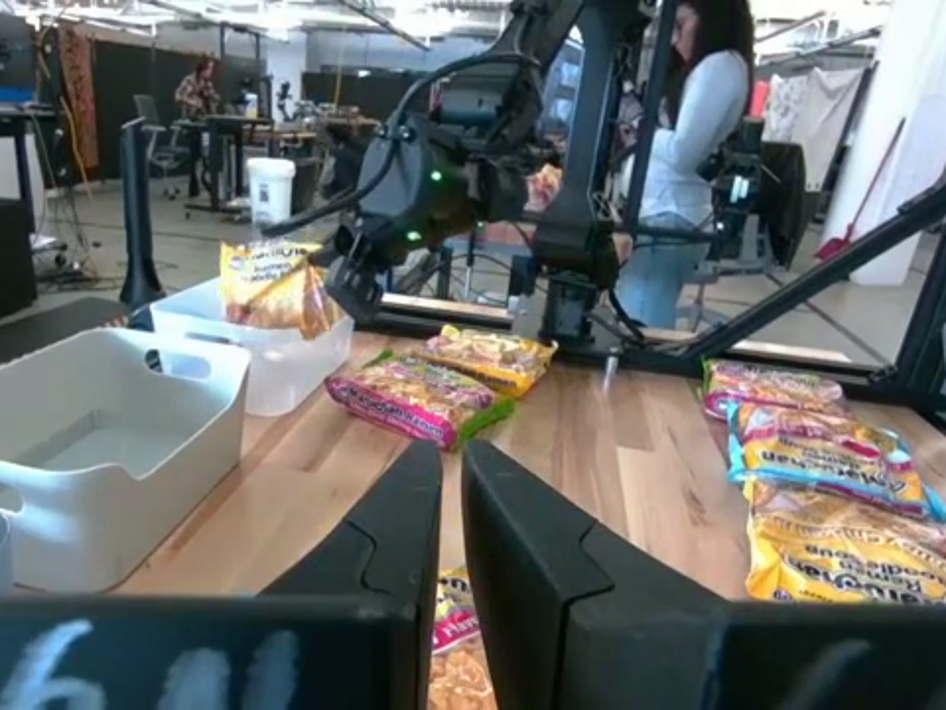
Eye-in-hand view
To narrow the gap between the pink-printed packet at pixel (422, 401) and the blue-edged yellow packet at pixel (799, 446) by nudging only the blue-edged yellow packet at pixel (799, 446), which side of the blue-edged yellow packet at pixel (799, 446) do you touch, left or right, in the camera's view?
Right
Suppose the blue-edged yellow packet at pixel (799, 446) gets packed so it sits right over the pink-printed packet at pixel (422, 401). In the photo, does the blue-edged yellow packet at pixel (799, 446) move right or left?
Left
